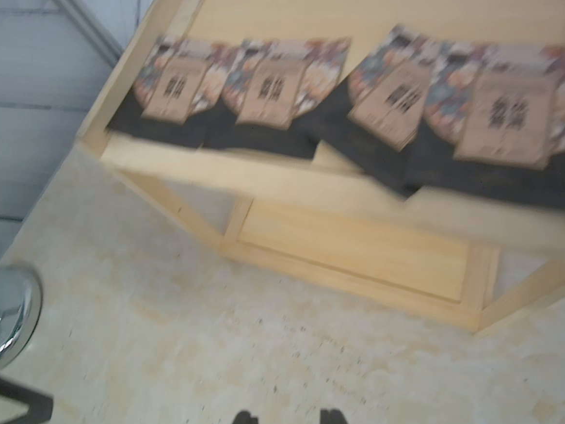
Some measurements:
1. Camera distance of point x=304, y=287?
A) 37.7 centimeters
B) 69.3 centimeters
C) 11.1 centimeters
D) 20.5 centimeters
A)
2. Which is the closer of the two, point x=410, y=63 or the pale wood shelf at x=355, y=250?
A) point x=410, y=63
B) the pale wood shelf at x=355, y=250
A)
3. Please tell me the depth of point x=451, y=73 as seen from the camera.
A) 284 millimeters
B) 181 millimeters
B)
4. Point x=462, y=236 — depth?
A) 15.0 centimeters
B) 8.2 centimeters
A)
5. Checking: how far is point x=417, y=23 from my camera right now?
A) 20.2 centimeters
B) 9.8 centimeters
A)
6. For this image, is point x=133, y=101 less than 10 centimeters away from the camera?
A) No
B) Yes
A)
